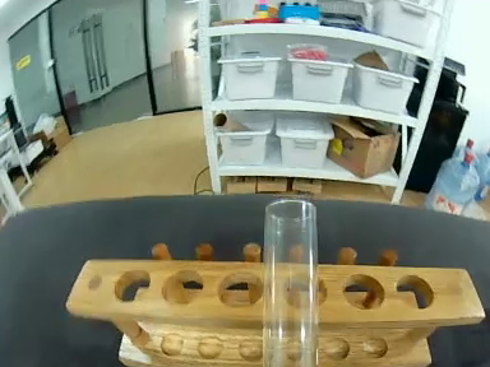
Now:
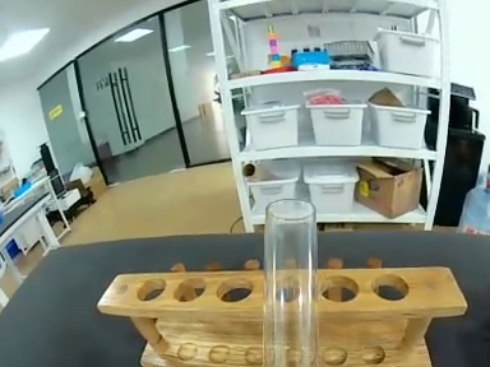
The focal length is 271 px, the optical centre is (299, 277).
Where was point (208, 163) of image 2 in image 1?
[176, 111]
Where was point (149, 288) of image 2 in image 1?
[128, 281]
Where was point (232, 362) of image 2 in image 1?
[226, 357]
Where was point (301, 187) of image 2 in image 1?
[273, 141]
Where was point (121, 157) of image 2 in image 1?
[87, 105]
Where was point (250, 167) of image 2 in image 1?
[222, 117]
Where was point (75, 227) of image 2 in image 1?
[37, 181]
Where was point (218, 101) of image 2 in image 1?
[194, 48]
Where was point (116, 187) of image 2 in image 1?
[80, 137]
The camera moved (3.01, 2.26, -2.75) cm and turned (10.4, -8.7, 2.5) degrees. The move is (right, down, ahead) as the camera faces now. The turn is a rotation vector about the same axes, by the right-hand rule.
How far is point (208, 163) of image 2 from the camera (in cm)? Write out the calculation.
Match in image 1: (176, 111)
Lens distortion: too large to triangulate
Depth by eye ≈ 313.7 cm
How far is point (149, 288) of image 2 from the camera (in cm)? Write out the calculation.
Match in image 1: (128, 281)
Lens distortion: too large to triangulate
Depth by eye ≈ 17.0 cm
